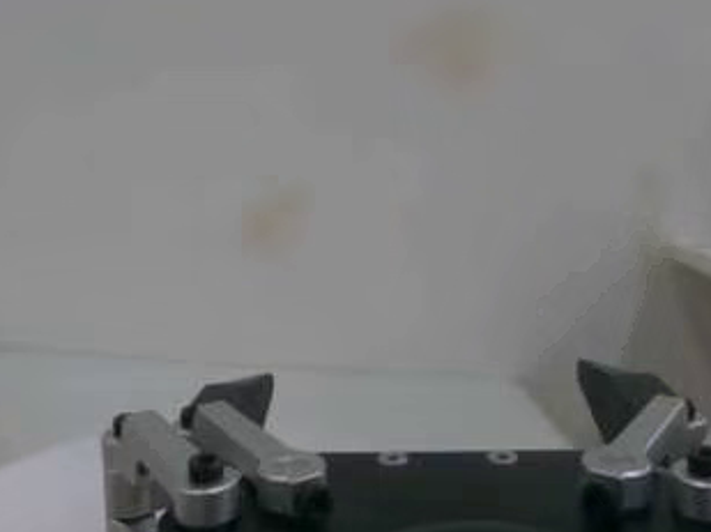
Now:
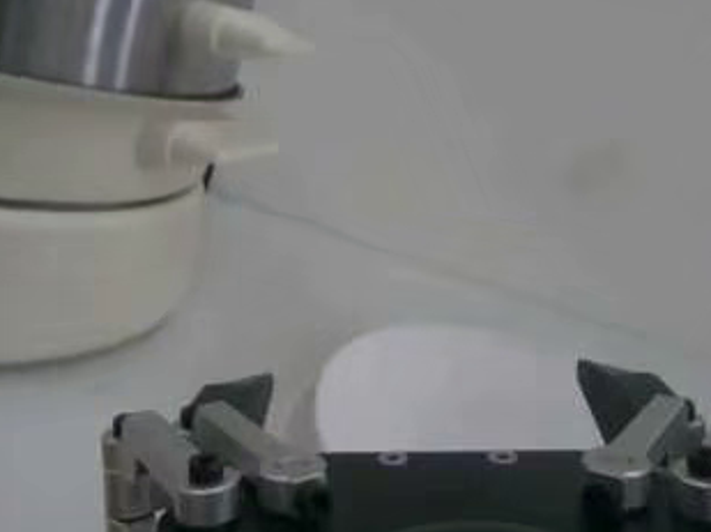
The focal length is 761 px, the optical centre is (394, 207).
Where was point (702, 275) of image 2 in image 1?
[398, 295]
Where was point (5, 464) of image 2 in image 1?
out of view
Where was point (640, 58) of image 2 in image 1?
[286, 100]
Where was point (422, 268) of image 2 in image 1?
[113, 358]
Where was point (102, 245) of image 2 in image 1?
out of view
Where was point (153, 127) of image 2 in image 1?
out of view
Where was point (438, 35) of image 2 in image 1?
[74, 114]
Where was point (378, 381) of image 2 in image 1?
out of view
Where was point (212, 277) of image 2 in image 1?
out of view
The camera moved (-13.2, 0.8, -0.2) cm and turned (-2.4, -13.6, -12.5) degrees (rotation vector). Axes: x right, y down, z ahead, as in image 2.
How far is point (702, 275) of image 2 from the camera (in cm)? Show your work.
Same point in image 1: (398, 295)
Lens distortion: small
Corrected for the turn = (398, 295) rotated by (2.4, 13.6, 12.5) degrees = (564, 284)
Disparity in x = 564 - 702 = -138 px
Pixels from centre = 564 - 394 = 170 px
Depth = (focal length × move right - pixels from centre × move ahead) / disparity = (761 × (-13.2) - 170 × (-0.2)) / (-138) = (-10045.2 - (-34)) / (-138) = -10011.2 / (-138) = 72.5 cm
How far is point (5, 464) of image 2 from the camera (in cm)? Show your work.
Same point in image 1: out of view, so can't triangulate
Depth ≈ 32.0 cm
